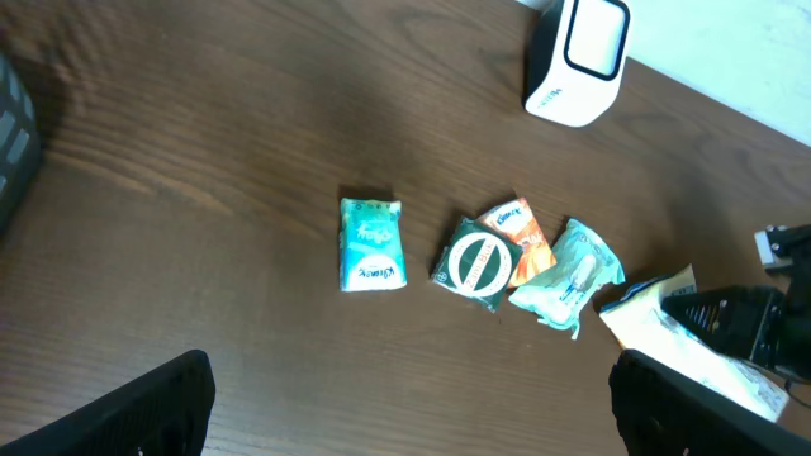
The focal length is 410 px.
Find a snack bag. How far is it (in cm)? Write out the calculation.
Position in the image: (511, 219)
Opposite edges: (499, 207), (534, 276)
Span in pixels = sqrt((534 - 499)^2 + (276 - 207)^2) = 77 px
Actual span: about 7.2 cm
Depth = focal length * actual span / span in pixels = 410 * 7.2 / 77 = 38.3 cm
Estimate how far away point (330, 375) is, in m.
0.331
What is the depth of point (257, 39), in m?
0.373
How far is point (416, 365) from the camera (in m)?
0.357
